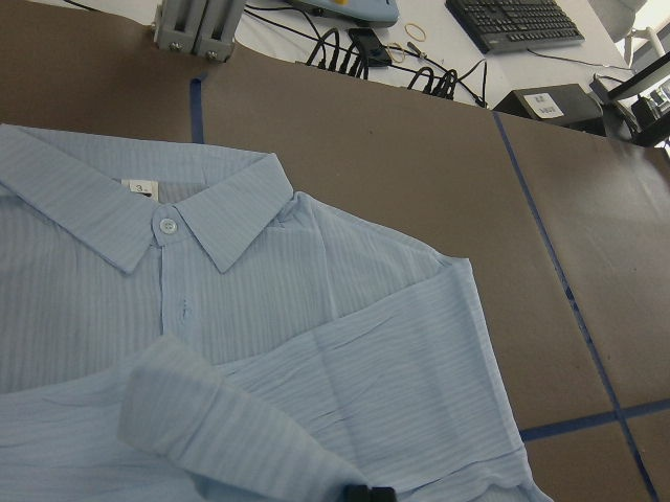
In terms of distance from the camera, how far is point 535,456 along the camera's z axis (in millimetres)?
416

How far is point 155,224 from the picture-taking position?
35.6 cm

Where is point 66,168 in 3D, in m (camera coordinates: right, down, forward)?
(-0.192, -0.061, 0.346)

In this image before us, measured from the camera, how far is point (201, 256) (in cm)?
36.3

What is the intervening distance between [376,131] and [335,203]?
122 mm

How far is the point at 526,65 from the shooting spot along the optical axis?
0.990 metres

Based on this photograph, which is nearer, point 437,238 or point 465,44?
point 437,238

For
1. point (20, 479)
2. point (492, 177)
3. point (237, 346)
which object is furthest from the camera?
point (492, 177)

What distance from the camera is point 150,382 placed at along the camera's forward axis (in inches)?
8.39

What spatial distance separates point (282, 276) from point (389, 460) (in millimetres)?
158

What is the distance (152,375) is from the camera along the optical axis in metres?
0.214

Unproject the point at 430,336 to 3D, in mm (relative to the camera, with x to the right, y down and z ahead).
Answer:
(83, 72, 425)

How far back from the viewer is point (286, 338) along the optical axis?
362mm

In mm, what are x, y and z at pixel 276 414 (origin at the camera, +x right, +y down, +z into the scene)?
(-24, 67, 202)

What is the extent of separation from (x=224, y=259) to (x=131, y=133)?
5.00 inches

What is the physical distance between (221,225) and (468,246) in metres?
0.258

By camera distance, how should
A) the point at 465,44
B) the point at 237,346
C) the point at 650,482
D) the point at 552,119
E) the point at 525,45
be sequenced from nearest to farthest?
1. the point at 237,346
2. the point at 650,482
3. the point at 552,119
4. the point at 465,44
5. the point at 525,45

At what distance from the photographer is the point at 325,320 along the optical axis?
38.4cm

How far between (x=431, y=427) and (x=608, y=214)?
0.450 m

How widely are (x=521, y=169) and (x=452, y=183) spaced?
135mm

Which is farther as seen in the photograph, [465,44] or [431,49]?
[465,44]

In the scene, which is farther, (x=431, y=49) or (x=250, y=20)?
(x=431, y=49)

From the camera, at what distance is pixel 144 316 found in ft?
1.059
